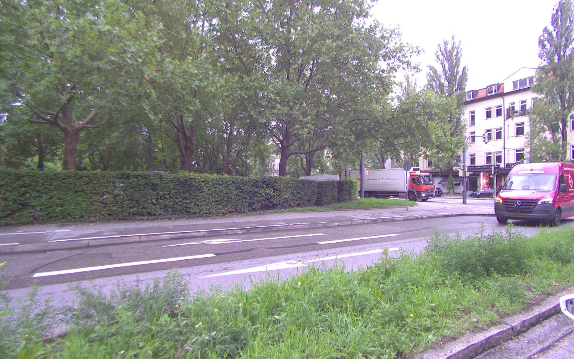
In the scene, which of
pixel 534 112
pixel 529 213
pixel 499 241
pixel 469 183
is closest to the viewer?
pixel 499 241

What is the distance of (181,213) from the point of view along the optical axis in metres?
12.4

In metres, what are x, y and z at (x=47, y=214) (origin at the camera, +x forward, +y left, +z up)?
(10.23, 8.41, -1.11)

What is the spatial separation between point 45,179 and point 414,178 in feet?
102

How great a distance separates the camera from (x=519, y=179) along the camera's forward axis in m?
13.8

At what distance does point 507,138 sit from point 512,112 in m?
4.75

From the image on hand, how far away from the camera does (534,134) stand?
4413cm

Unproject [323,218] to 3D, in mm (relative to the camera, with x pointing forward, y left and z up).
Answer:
(12434, -1446, -1513)

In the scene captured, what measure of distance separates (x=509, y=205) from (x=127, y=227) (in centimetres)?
1456

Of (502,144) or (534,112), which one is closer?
(534,112)

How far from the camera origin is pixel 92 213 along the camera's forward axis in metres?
10.8

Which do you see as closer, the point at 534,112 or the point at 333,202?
the point at 333,202

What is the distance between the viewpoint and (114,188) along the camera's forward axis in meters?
11.1

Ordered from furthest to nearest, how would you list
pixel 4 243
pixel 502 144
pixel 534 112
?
pixel 502 144
pixel 534 112
pixel 4 243

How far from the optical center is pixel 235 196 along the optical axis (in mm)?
13870

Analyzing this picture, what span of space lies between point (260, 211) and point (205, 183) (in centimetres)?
305

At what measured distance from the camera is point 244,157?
179ft

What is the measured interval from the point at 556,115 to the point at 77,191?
208ft

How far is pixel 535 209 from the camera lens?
11.6 meters

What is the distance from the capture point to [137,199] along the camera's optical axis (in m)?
11.5

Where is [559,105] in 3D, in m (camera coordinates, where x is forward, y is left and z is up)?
(41.78, -38.39, 10.33)

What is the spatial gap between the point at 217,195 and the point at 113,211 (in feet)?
13.2

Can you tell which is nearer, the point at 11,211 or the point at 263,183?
the point at 11,211
